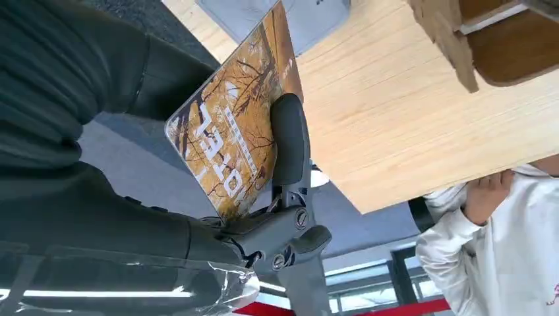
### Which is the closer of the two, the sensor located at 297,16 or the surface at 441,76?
sensor located at 297,16

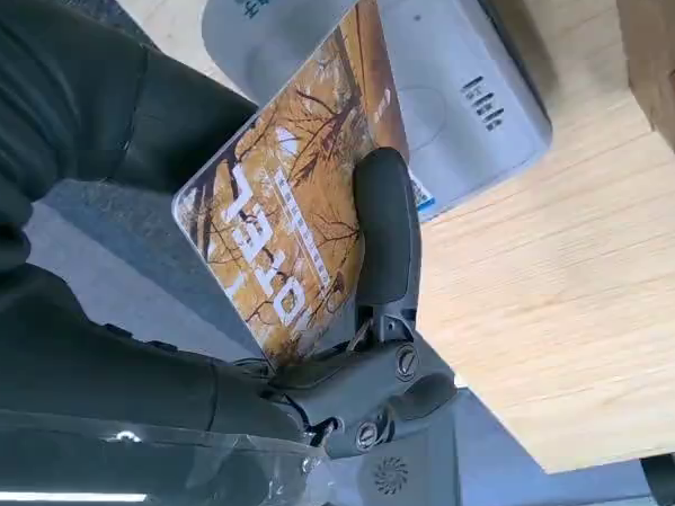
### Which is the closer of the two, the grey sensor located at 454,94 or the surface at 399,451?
grey sensor located at 454,94

